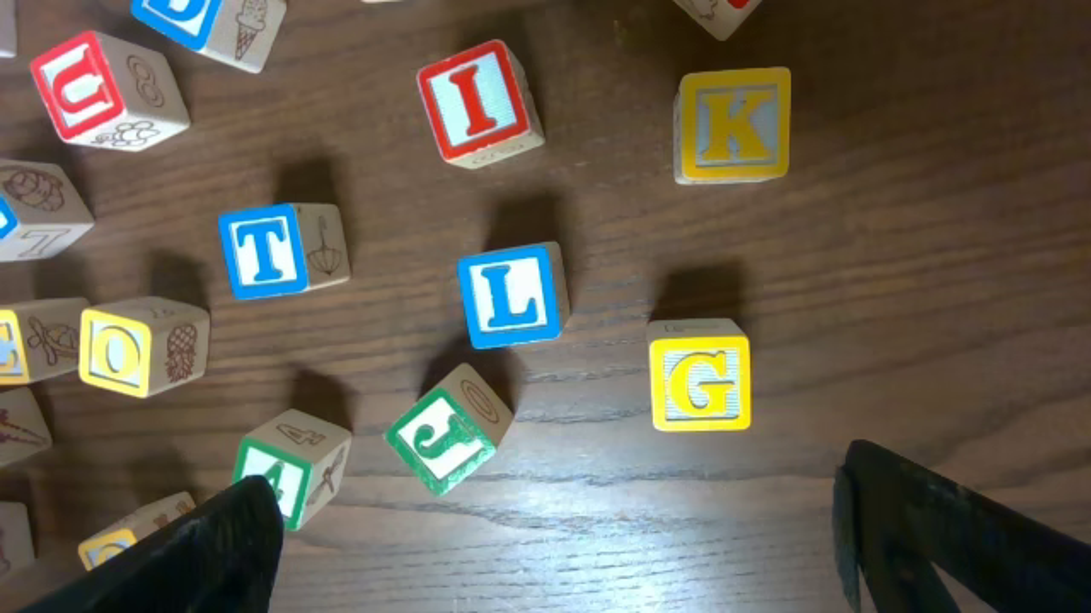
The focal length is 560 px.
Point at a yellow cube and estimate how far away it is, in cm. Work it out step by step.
Location: (699, 348)
Edges: (698, 321), (702, 430)
Apparent size = sqrt((702 - 698)^2 + (430 - 321)^2) = 109 px
Real size: about 3.5 cm
Distance = focal length * real size / apparent size = 560 * 3.5 / 109 = 18.0 cm
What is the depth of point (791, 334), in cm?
19.4
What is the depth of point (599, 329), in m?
0.205
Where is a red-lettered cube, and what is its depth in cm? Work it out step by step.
Location: (474, 92)
Edges: (431, 122), (527, 90)
Apparent size = sqrt((527 - 431)^2 + (122 - 90)^2) = 101 px
Real size: about 3.1 cm
Distance = focal length * real size / apparent size = 560 * 3.1 / 101 = 17.2 cm
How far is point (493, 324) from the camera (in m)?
0.180
